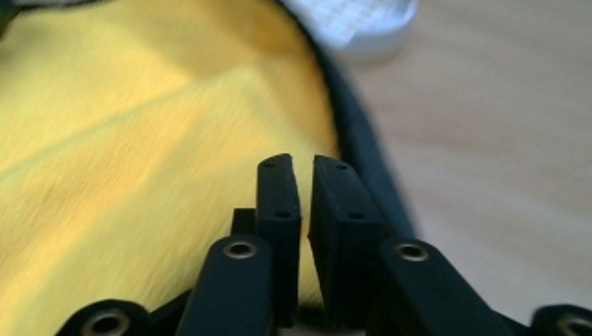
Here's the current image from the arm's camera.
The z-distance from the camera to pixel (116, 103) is 20.2 centimetres.
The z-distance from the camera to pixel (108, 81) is 21.1 centimetres.
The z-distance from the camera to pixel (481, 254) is 17.9 centimetres.
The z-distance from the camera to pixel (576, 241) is 18.9 centimetres.
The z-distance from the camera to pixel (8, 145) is 18.1 centimetres.
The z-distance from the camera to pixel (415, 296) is 6.2 centimetres.
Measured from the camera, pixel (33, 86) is 20.4 centimetres away.
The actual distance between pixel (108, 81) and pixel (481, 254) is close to 20.5 centimetres.
